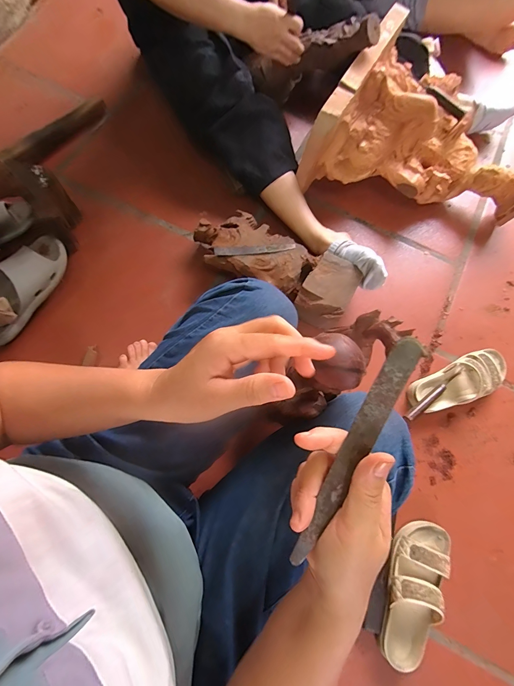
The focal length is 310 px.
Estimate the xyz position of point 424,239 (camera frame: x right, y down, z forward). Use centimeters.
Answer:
(43.4, -26.9, 80.0)

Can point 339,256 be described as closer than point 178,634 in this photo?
No

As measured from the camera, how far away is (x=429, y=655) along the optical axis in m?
0.53

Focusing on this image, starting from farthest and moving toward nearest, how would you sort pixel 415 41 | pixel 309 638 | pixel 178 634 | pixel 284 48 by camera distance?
pixel 415 41
pixel 284 48
pixel 178 634
pixel 309 638

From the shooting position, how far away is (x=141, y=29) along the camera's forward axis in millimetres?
765

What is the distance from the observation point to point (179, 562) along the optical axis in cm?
32.7

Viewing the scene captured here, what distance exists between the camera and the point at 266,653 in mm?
255

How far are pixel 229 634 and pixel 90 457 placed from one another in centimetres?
23.3

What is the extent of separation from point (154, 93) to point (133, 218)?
12.12 inches

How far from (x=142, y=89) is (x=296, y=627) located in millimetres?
1084

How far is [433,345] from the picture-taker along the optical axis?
710 millimetres

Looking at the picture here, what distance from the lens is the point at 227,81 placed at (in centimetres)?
70.0

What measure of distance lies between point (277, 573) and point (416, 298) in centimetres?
66.6

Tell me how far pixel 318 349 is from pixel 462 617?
667 millimetres

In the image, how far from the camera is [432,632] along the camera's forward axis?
1.773 feet

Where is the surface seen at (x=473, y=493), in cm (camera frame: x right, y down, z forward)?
(43.2, 30.0, 61.6)

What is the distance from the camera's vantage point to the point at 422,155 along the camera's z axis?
750mm

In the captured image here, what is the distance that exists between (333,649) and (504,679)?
60.1 cm

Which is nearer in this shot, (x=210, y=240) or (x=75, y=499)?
(x=75, y=499)

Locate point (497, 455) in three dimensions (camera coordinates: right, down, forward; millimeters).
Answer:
(497, 233, 638)

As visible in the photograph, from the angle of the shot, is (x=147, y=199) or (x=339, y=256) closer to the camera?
(x=339, y=256)

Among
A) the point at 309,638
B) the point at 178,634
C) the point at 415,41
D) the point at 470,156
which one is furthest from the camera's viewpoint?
the point at 415,41

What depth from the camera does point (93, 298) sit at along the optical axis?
0.71m
